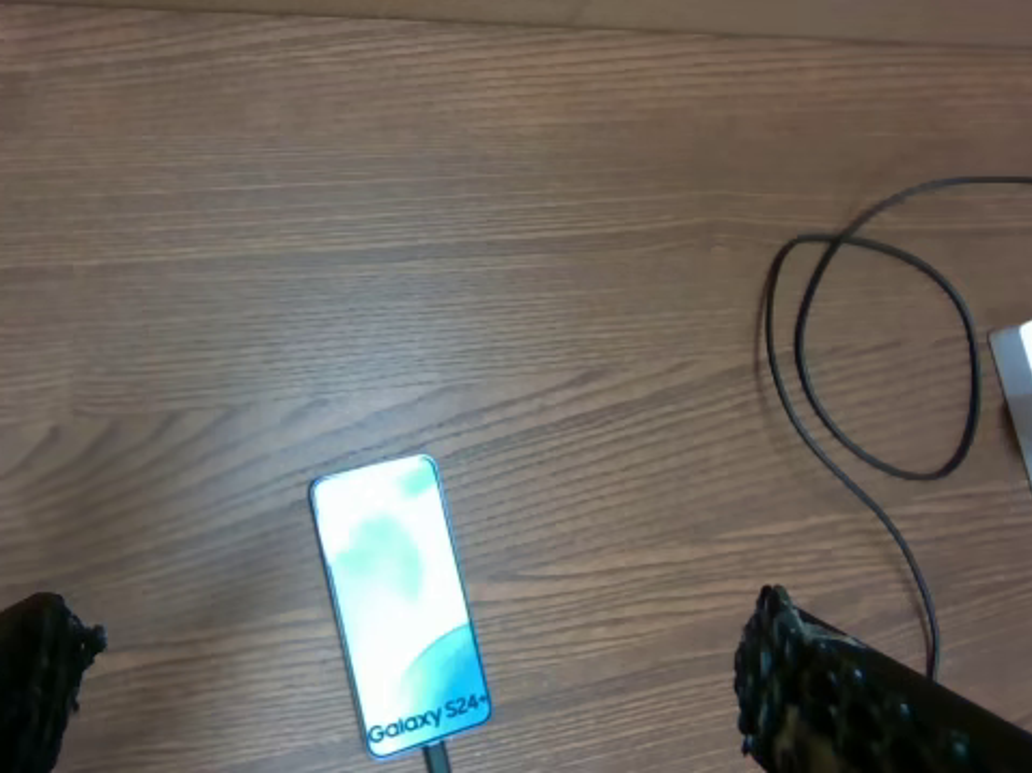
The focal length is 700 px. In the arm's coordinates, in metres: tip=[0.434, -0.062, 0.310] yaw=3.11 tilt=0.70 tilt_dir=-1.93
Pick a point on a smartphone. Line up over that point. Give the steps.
Smartphone: at (414, 668)
Where the gripper would land: (268, 555)
Gap right in the image ~ 0.084 m
Gap up in the image ~ -0.062 m
Image right, in the arm's axes = (cos(yaw), sin(yaw)) = (cos(3.11), sin(3.11)) = (-1.000, 0.032)
Image up, in the arm's axes = (-sin(yaw), cos(yaw)) = (-0.032, -1.000)
Move = gap right * image right + gap up * image up = 0.084 * (-1.000, 0.032) + (-0.062) * (-0.032, -1.000) = (-0.082, 0.065) m
Target = tip + move = (0.434, -0.062) + (-0.082, 0.065) = (0.352, 0.003) m
Distance to move = sqrt((-0.082)**2 + 0.065**2) = 0.105 m
Lined up before moving (within 0.02 m)? 0.105 >= 0.02, so no
